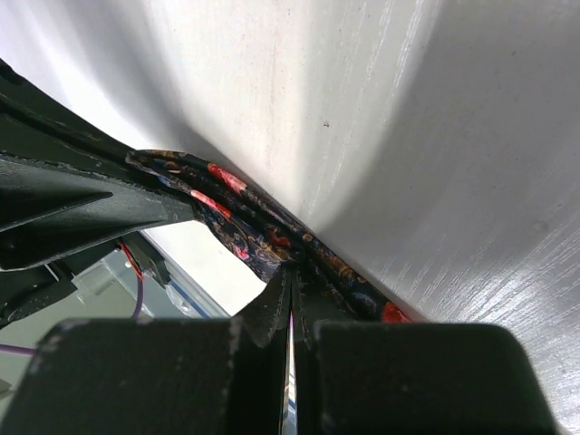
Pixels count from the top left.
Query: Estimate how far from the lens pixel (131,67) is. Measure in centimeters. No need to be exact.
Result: 17
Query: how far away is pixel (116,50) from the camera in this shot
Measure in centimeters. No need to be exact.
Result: 17
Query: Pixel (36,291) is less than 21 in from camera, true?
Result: Yes
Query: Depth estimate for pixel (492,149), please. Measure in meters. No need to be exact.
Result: 0.07
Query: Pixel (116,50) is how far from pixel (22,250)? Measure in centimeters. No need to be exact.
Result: 11
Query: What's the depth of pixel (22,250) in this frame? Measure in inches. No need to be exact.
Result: 6
